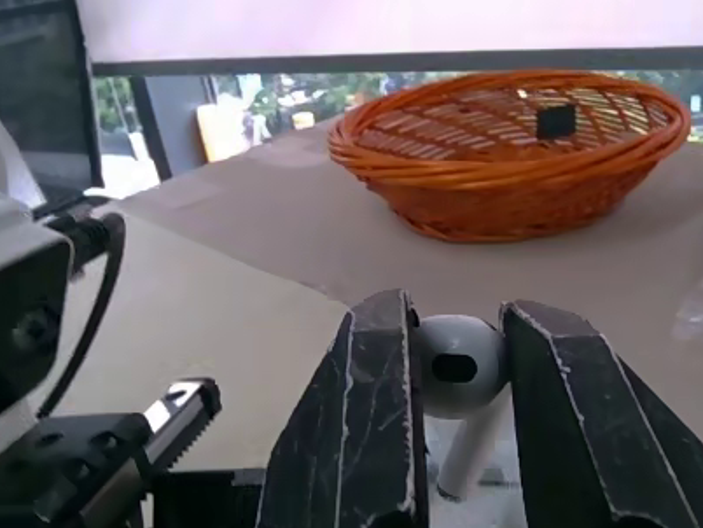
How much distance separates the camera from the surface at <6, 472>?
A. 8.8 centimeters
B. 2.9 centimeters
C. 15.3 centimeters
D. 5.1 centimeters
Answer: C.
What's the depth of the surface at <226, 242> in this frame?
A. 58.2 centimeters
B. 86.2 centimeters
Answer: A.
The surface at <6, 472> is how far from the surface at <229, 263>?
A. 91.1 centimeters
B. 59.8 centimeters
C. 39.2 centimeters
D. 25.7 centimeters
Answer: C.
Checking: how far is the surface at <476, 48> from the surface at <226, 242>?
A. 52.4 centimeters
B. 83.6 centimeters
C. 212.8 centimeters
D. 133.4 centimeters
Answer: A.
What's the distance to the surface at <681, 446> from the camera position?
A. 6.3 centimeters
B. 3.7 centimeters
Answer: A.
